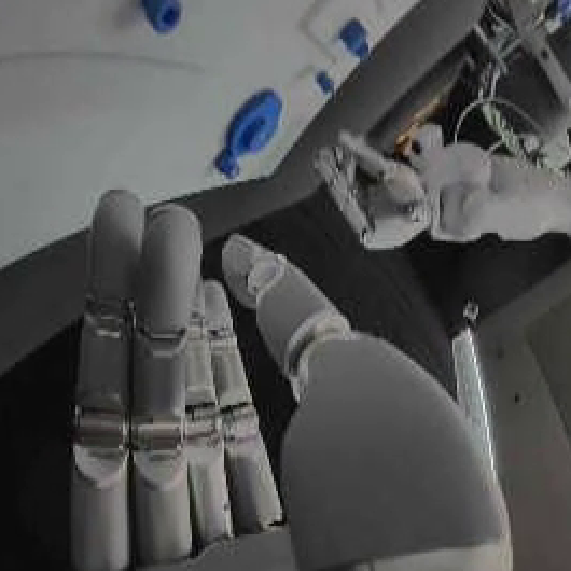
The spot at pixel <87, 218> is less than 0.1 metres from camera, true? Reply YES or NO. -> NO
Checking: how far is the spot at pixel <132, 115> from my camera right now? -> Roughly 0.16 metres
From where this photo was taken, how far away is the spot at pixel <462, 347>? -> Roughly 2.80 metres
Is the spot at pixel <378, 328> out past 3 metres from the camera? Reply YES or NO. -> NO
What distance is the spot at pixel <414, 326> from the camera at? -> Roughly 2.17 metres
Of the spot at pixel <158, 190> and the spot at pixel <339, 246>, which sits deeper in the scene? -> The spot at pixel <339, 246>
Find the distance between the spot at pixel <339, 246> and the spot at pixel <87, 218>. -> Roughly 1.65 metres
